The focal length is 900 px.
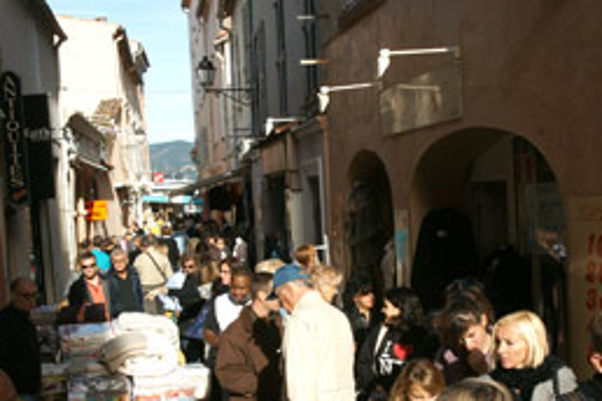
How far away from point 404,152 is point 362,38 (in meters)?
2.15

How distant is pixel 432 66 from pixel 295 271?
3.80 m

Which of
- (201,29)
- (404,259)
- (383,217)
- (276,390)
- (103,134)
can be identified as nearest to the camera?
(276,390)

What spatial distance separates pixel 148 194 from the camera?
54.1 meters

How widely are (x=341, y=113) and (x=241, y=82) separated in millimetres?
17486

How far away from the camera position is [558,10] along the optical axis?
650 centimetres

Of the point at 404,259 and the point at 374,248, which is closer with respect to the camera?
the point at 404,259

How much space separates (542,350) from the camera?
4.63m

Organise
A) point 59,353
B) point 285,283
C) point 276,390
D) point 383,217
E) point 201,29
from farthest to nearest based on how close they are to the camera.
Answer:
point 201,29
point 383,217
point 59,353
point 276,390
point 285,283

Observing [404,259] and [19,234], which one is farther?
[19,234]

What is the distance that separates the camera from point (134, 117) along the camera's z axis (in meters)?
47.5

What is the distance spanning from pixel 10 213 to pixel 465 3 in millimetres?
8575

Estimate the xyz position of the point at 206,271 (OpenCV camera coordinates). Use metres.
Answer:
(-1.01, 0.76, 9.57)

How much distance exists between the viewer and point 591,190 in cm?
614

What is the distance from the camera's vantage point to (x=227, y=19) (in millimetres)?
34764

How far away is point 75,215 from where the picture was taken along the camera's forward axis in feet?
79.6

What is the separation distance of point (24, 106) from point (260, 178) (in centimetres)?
809

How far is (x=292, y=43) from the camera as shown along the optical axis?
17881 mm

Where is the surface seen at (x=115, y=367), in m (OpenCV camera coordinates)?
(-1.37, 1.23, 6.57)

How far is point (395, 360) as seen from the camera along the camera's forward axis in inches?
250

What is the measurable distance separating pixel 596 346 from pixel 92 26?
106 ft

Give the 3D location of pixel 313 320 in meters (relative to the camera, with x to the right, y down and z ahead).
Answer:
(0.08, 0.75, 5.57)

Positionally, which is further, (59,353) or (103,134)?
(103,134)
